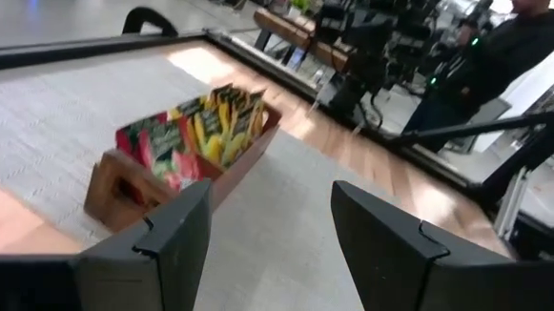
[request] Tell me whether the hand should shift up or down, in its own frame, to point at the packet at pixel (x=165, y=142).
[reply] Move the gripper down.
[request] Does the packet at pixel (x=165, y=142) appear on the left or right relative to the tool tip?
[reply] Hmm, left.
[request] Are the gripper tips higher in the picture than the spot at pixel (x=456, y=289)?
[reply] Yes.
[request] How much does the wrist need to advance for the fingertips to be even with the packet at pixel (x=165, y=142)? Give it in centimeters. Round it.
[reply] About 13 centimeters, forward only.
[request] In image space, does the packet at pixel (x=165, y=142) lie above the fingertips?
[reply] Yes.
